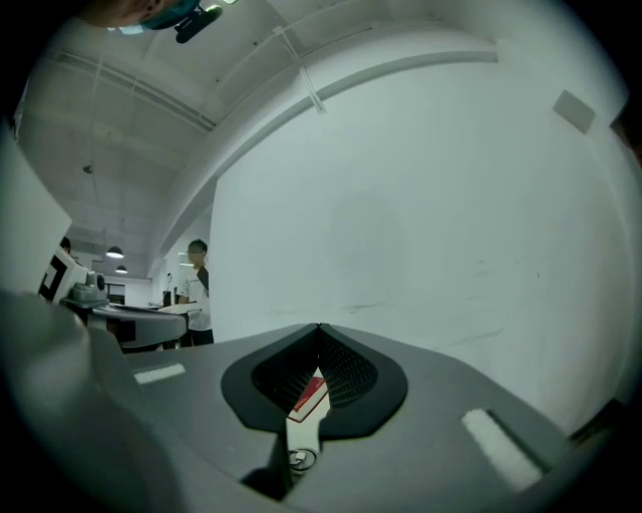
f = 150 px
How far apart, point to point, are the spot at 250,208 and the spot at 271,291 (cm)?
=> About 46.2 cm.
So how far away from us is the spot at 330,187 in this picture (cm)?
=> About 54.2 cm.
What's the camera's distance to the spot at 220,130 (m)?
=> About 1.336 m.
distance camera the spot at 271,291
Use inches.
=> About 23.8 in.
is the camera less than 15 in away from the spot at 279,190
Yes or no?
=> No.
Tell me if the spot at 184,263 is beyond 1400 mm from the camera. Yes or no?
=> Yes.
